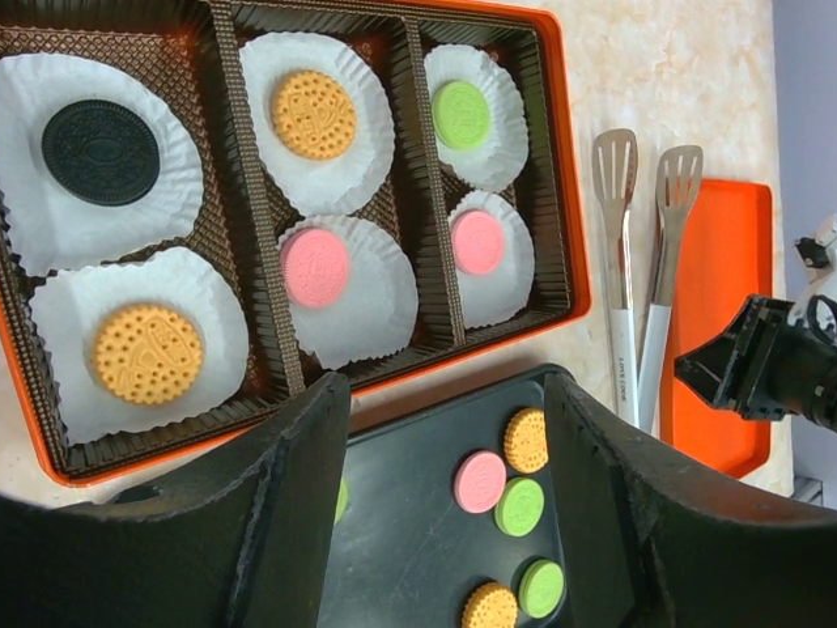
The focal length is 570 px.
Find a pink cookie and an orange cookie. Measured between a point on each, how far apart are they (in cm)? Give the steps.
Pink cookie: at (314, 251), depth: about 31.3 cm
Orange cookie: at (148, 349), depth: about 26.8 cm
Offset across the image: about 8.7 cm
Depth offset = 31.3 - 26.8 = 4.5 cm
Distance = sqrt(offset across the image^2 + depth offset^2) = sqrt(8.7^2 + 4.5^2) = 9.8 cm
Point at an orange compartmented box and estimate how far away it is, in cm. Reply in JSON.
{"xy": [171, 42], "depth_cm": 27.4}
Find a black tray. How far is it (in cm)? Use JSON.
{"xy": [417, 550], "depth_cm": 38.5}
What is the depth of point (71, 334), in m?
0.255
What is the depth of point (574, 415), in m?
0.115
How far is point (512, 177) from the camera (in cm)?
38.9
